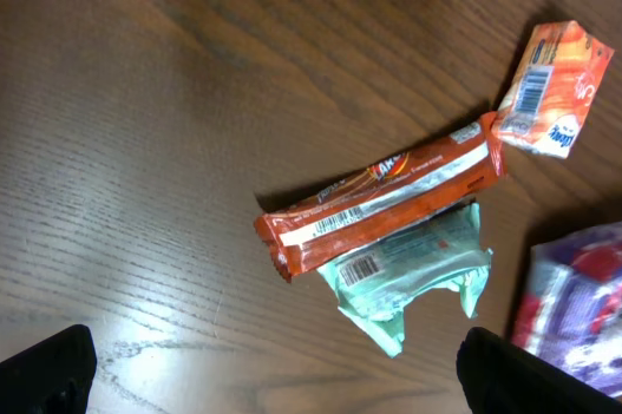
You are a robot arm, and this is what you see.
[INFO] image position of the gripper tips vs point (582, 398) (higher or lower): higher
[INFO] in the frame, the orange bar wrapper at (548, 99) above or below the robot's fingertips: above
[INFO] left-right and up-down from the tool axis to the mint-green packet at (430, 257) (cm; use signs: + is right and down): [10.0, 6.1]
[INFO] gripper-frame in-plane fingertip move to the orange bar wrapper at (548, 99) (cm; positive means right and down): [16.7, -3.3]
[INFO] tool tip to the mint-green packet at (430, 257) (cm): 18.0
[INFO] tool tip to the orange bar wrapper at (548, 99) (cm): 23.9
